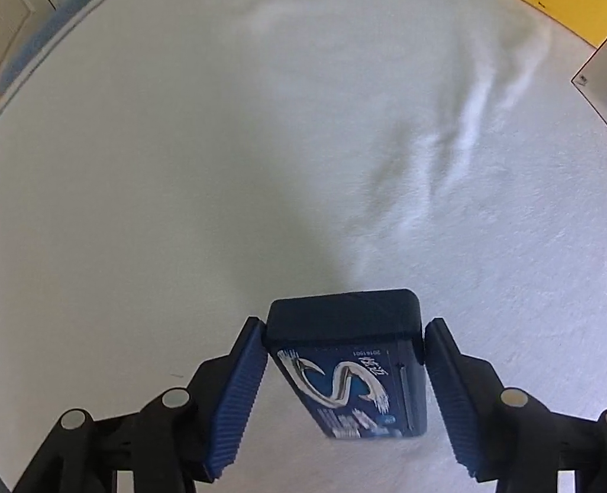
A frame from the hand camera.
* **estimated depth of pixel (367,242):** 19.7 cm
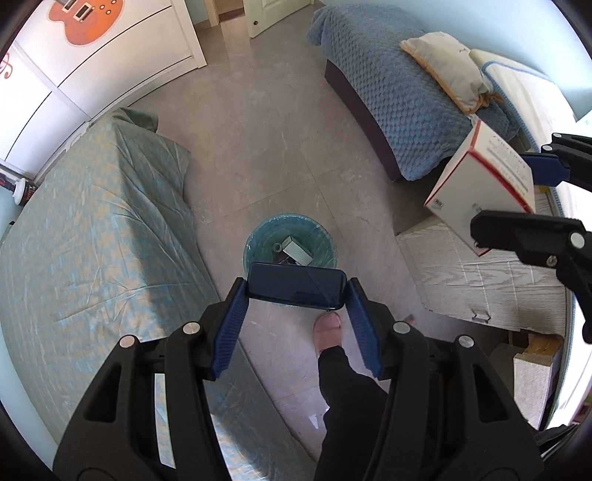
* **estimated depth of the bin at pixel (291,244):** 76.0 cm
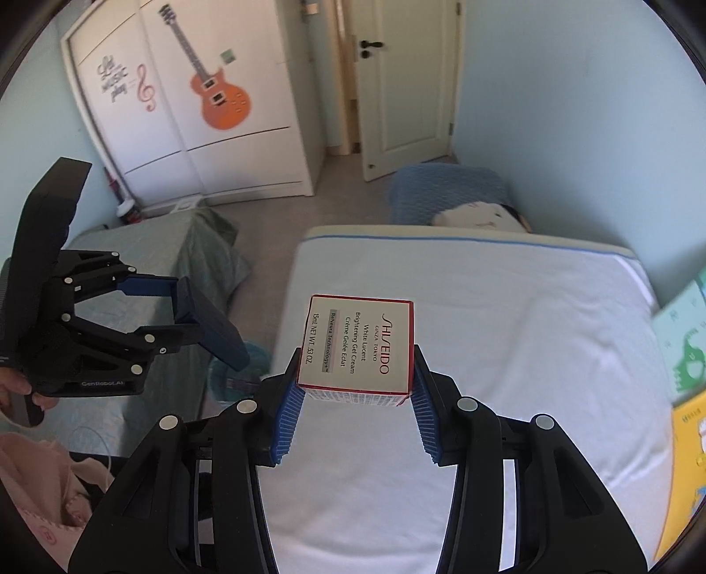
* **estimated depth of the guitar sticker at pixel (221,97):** 110.7 cm
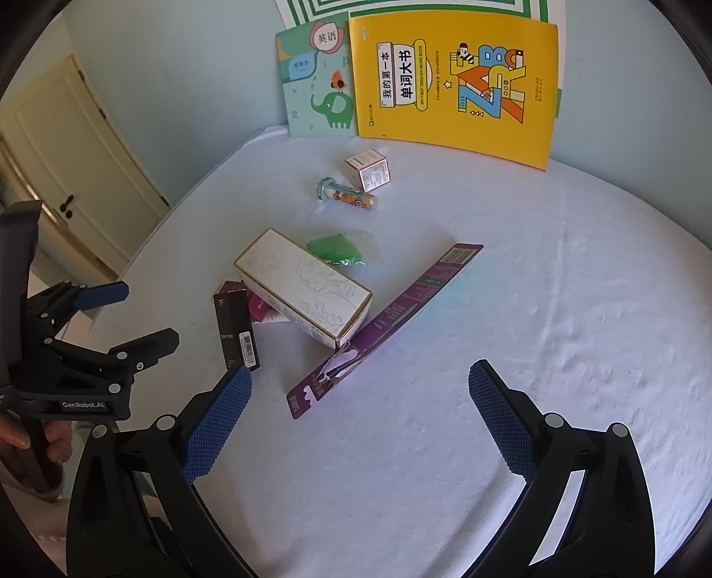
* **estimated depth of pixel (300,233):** 33.2 cm
